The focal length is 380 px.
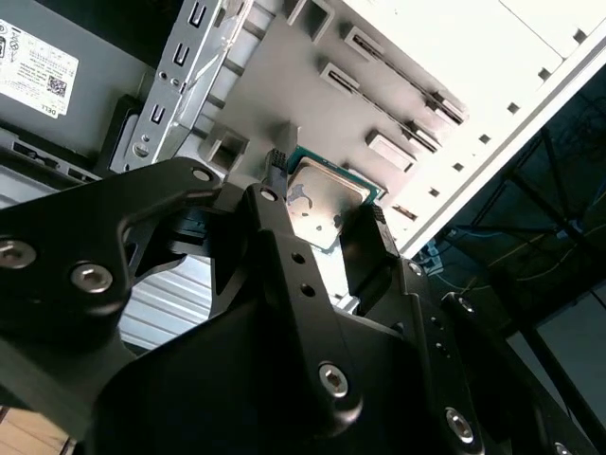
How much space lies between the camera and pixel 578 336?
120.7cm

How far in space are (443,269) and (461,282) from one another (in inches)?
4.58

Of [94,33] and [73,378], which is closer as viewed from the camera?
[73,378]

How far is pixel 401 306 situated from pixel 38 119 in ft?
0.818

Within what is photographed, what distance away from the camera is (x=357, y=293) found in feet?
0.441

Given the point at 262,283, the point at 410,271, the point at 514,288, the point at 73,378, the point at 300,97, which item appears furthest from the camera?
the point at 514,288

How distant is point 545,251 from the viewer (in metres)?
1.511

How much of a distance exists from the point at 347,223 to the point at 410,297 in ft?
0.177

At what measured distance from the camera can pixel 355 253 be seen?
0.144 metres

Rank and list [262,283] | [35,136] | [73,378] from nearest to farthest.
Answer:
[73,378] < [262,283] < [35,136]

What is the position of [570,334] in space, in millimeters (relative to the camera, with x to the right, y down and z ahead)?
(891, 360, 1229)

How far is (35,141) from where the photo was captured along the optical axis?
0.772 feet

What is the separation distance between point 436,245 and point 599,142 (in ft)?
2.086

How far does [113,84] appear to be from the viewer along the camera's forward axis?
0.727ft

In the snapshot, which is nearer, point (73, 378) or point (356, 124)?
point (73, 378)

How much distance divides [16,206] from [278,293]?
0.173 feet

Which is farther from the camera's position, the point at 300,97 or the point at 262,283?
the point at 300,97

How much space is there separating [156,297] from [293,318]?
1.672 ft

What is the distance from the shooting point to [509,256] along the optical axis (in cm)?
151.6

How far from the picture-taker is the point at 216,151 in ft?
1.215

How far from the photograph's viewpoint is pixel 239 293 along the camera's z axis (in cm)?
9.7

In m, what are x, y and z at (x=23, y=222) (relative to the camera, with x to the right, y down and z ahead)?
(-0.051, -0.001, 0.067)

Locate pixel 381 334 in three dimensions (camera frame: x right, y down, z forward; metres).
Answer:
(0.019, 0.026, 0.090)
